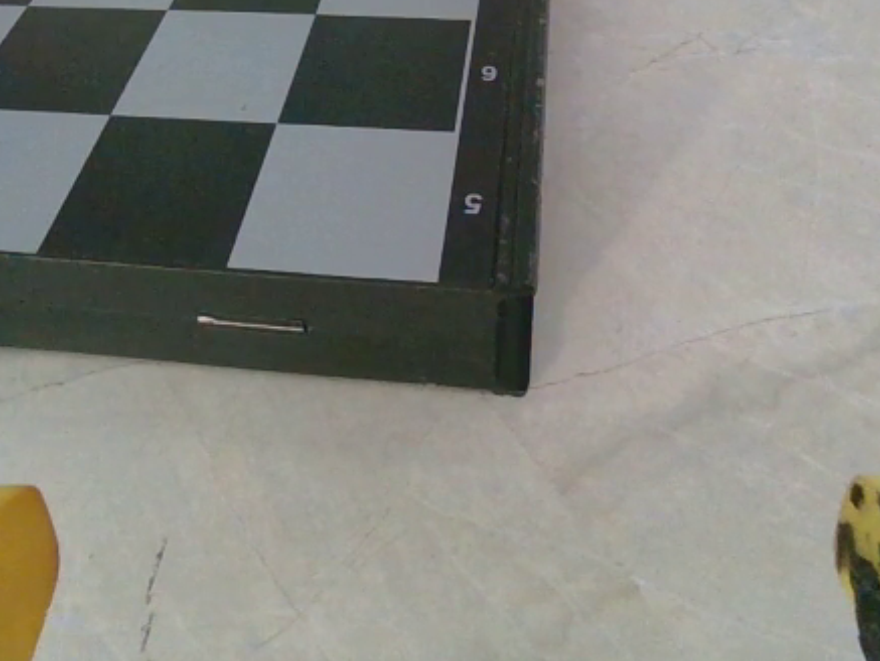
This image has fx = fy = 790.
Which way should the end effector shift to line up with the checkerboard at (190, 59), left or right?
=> left
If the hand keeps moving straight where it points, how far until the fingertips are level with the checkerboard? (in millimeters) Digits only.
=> 121
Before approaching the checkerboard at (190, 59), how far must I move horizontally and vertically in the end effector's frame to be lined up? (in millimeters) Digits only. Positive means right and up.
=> [-60, 24]
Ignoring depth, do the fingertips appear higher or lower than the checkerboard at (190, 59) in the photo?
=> lower
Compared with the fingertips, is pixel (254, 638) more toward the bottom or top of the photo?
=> bottom
